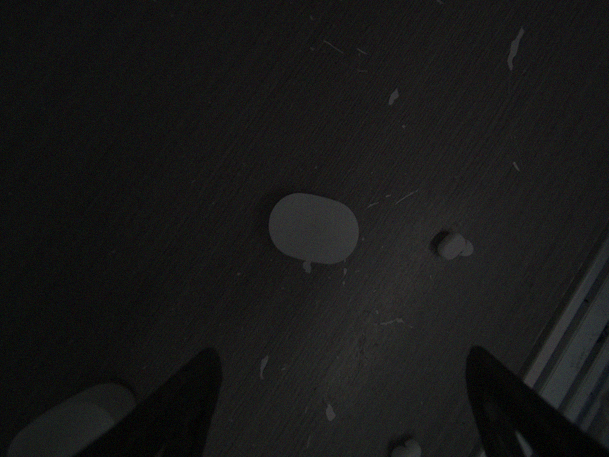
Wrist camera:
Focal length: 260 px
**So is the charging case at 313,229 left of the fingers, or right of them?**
left

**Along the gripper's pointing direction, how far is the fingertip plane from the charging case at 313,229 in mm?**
83 mm

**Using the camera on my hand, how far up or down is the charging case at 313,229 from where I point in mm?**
8 mm up

